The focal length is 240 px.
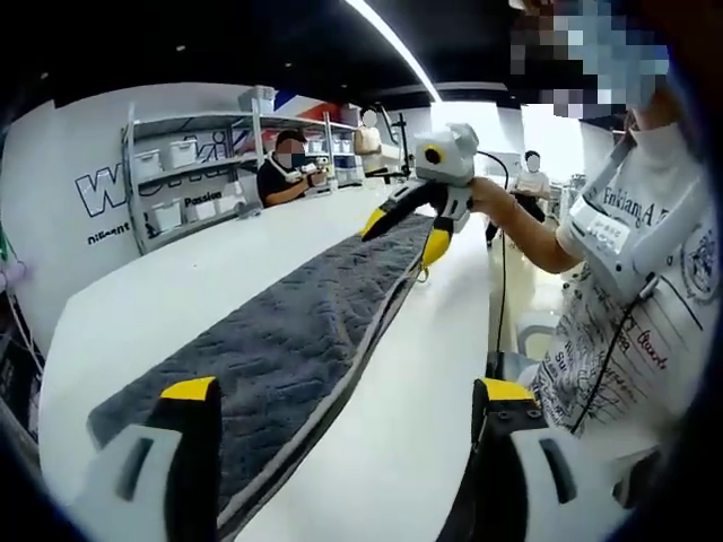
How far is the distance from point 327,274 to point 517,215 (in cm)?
33.2

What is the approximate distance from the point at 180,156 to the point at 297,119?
191.1 cm

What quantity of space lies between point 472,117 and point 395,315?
621.5 centimetres

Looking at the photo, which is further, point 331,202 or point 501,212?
point 331,202

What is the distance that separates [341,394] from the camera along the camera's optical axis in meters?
0.164

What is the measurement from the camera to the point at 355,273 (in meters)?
0.342

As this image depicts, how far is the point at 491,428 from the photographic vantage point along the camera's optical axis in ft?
0.213

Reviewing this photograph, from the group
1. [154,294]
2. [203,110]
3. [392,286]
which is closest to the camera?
[392,286]

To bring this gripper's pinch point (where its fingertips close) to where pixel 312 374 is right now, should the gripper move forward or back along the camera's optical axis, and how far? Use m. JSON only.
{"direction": "forward", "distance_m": 0.047}

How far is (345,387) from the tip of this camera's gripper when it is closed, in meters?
0.057

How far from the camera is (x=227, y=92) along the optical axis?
2290 mm

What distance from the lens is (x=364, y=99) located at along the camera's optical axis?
14.987 feet

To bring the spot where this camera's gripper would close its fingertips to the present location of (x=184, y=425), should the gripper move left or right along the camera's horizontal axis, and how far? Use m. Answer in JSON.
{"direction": "left", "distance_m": 0.062}

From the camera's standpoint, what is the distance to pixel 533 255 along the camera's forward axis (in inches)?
13.56

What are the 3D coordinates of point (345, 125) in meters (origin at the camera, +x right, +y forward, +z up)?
(-0.199, 3.916, 2.800)

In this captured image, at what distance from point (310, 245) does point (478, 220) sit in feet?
1.583

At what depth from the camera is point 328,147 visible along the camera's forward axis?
3693 mm

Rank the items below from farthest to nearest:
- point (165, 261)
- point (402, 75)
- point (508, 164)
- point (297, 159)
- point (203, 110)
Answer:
1. point (508, 164)
2. point (402, 75)
3. point (203, 110)
4. point (297, 159)
5. point (165, 261)

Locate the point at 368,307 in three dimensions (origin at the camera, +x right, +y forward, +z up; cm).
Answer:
(1.4, 25.9, -3.8)

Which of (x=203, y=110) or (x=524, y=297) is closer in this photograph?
(x=524, y=297)

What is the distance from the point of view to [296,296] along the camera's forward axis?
0.292 m

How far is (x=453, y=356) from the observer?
18.8 centimetres

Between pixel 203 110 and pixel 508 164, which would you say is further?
pixel 508 164

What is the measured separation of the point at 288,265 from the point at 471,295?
1.000 feet

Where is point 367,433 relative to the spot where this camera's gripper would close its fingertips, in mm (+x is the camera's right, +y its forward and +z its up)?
(11, 8, -55)

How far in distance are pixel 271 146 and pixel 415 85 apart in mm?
3628

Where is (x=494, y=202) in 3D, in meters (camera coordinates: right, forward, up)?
(0.215, 0.314, 0.110)
